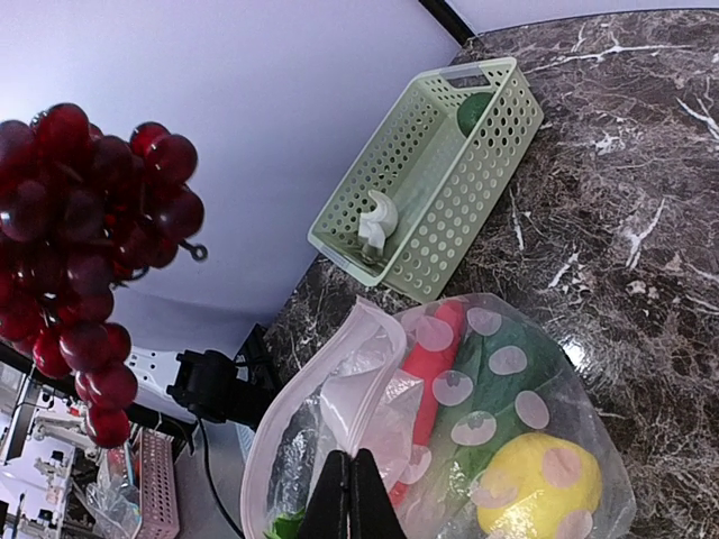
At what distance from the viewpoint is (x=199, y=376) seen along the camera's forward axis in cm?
45.3

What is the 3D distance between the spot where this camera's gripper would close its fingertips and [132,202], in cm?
11.8

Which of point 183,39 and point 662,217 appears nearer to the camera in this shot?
point 662,217

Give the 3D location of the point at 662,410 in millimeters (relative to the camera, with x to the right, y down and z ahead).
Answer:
(205, 92, 183)

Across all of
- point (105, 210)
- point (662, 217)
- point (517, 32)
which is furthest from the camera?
point (517, 32)

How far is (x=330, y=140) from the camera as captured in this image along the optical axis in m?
0.66

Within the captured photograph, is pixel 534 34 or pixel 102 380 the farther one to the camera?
pixel 534 34

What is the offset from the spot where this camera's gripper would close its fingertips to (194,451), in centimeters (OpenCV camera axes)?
(-31.0, 31.2, 57.9)

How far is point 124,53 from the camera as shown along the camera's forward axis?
477 mm

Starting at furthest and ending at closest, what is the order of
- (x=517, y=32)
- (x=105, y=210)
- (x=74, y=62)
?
(x=517, y=32)
(x=74, y=62)
(x=105, y=210)

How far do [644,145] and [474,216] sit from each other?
191 millimetres

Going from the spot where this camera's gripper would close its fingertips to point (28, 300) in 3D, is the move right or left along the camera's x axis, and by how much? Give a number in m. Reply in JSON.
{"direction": "left", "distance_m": 0.118}

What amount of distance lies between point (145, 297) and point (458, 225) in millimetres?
539

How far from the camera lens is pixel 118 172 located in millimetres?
118

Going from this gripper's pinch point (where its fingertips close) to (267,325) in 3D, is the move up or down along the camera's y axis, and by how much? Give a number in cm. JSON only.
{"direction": "down", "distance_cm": 5.4}

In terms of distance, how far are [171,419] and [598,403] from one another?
29.82 inches

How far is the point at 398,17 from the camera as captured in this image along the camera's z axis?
2.062 ft

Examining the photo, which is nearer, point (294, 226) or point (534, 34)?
point (534, 34)

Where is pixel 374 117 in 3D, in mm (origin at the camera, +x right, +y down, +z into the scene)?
(47, -284, 676)

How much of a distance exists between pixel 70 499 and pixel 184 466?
3.25 metres

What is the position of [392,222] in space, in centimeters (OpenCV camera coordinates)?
(5.7, -6.2, 49.8)

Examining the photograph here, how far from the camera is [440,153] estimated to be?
1.701 feet

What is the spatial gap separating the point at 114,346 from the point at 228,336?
0.59 m

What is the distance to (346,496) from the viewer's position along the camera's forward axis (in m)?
0.08

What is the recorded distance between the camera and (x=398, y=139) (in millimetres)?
533

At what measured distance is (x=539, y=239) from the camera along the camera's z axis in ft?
1.08

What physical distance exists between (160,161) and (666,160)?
373 millimetres
